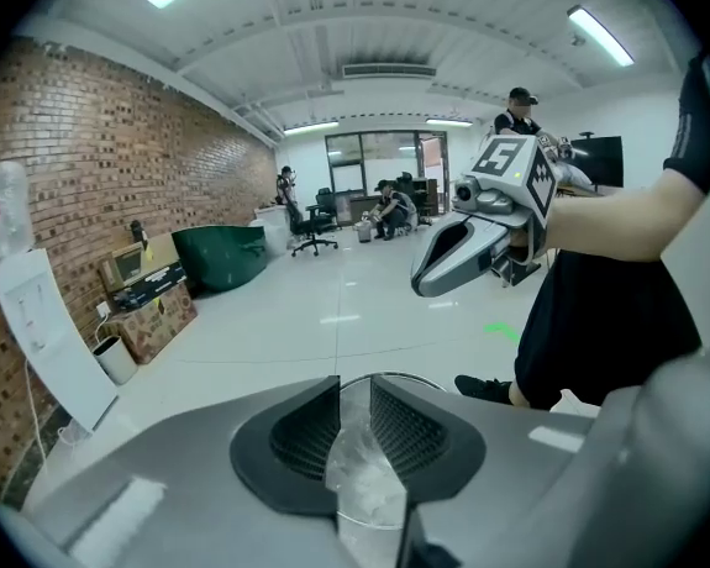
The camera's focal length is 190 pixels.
[request] Please report the distance between the lens and the surface at [394, 135]. I need it in m. Roughly is fine.
[reply] Its depth is about 4.0 meters.
[request] Distance, the surface at [289, 278] to the surface at [199, 238]? I need it in m. Roughly is fine.
[reply] It comes to 0.9 meters.
[request] Please tell me the depth of the surface at [247, 287] as seen from the camera. I need it in m. Roughly is fine.
[reply] It's 1.7 meters away.
[request] I want to know how far the surface at [289, 278] is from the camera. I need it in m. Roughly is fine.
[reply] About 1.8 meters from the camera.
[request] Less than 1 meter from the camera: is that where the surface at [199, 238] is? (yes/no)
[reply] No.
